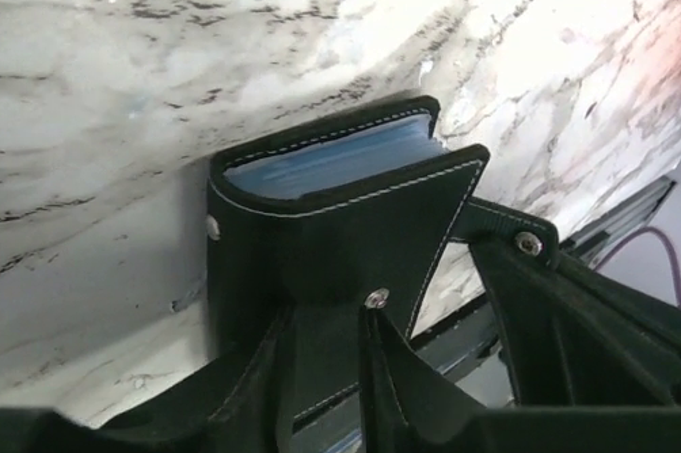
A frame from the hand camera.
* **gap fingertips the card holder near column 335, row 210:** 40 millimeters.
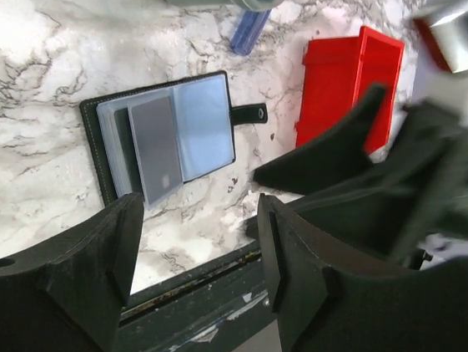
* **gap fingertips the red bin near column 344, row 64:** 322 millimeters.
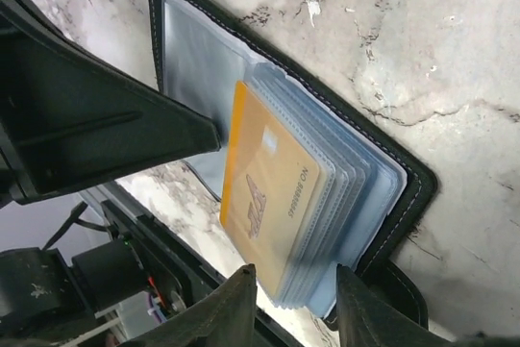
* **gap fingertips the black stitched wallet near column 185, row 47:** 124 millimeters.
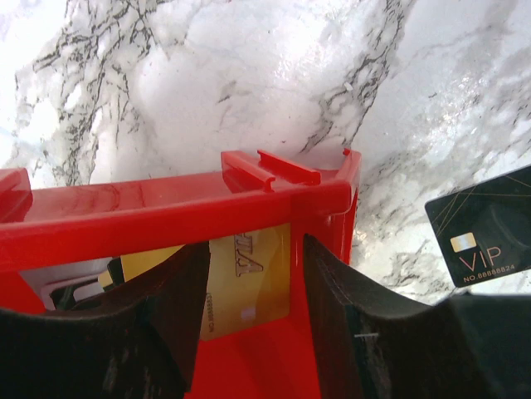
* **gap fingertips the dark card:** 115 millimeters.
